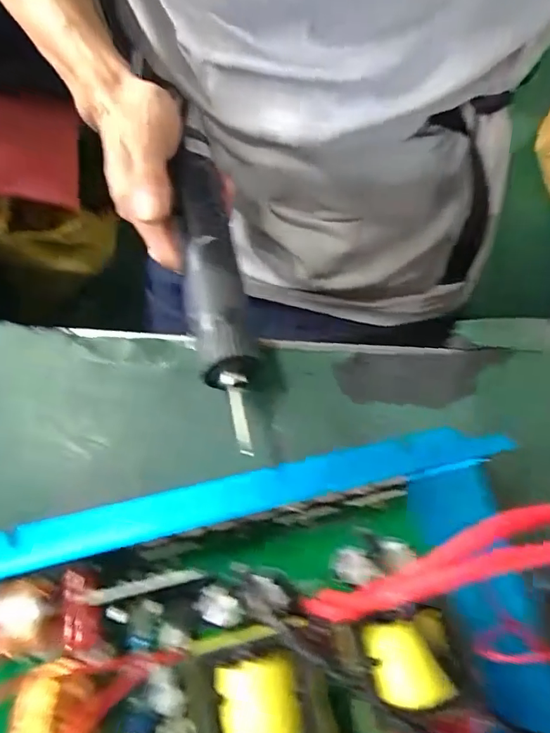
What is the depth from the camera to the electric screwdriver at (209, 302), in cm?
28.2
